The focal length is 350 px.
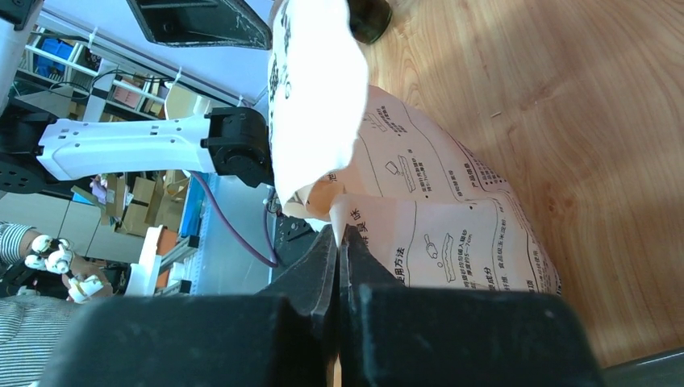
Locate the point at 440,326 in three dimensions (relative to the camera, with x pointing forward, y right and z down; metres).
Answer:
(0.032, 0.009, 0.013)

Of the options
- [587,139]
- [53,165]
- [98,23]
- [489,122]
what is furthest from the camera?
[98,23]

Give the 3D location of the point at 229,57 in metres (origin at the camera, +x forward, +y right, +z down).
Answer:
(0.706, -0.223, -0.274)

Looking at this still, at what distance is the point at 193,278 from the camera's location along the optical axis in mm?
803

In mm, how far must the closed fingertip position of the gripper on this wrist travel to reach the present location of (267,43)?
116

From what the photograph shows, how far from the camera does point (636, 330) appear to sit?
0.619 feet

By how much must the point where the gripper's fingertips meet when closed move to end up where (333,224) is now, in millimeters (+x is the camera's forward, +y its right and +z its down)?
(-17, 4, -5)

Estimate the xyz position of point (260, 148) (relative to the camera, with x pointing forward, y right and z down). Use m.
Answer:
(0.433, -0.098, -0.054)

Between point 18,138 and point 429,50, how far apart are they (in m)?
0.482

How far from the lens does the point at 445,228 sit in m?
0.172

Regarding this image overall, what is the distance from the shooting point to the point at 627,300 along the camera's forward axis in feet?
0.638

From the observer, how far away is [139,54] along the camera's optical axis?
69.1cm

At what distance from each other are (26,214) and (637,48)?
4257mm

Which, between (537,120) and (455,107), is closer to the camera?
(537,120)

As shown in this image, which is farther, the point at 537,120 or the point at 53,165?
the point at 53,165

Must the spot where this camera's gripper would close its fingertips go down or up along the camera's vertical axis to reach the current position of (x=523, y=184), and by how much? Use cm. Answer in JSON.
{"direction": "up", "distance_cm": 2.4}

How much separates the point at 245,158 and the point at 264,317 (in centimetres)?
41.2

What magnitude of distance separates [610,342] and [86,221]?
411.6 cm

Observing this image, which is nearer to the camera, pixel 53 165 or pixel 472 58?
pixel 472 58

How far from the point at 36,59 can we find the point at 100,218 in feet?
5.664

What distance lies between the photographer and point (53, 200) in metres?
3.265

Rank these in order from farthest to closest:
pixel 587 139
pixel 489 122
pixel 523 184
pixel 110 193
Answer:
pixel 110 193
pixel 489 122
pixel 523 184
pixel 587 139

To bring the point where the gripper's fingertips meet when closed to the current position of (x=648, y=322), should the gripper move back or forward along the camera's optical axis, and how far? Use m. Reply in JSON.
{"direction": "forward", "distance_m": 0.036}

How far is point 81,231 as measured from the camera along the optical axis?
130.96 inches

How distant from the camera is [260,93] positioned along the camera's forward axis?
2.604 feet

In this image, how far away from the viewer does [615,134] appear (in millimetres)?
223
